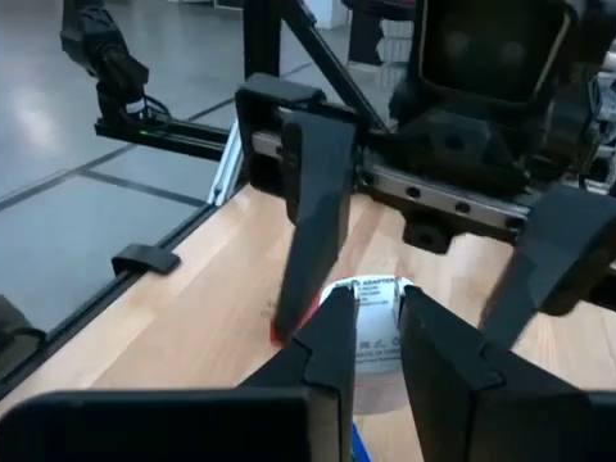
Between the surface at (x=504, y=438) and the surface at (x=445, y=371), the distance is 0.7 in.
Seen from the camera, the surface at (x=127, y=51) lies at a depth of 22.8 in.
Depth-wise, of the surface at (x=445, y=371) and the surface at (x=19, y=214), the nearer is the surface at (x=445, y=371).
